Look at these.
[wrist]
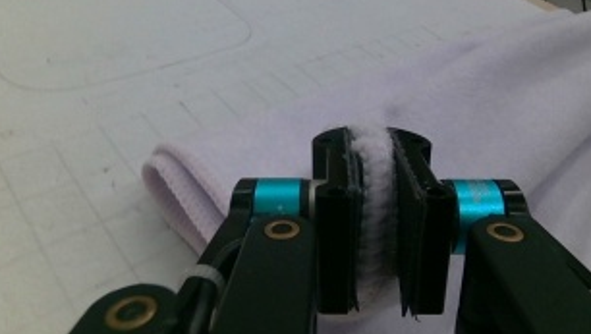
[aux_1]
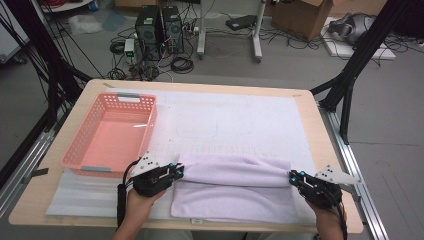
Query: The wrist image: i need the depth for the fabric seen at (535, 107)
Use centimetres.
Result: 20.6
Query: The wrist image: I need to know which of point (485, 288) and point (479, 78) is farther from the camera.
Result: point (479, 78)
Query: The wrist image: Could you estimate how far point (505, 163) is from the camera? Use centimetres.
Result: 18.4
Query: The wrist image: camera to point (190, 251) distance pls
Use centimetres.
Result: 15.7
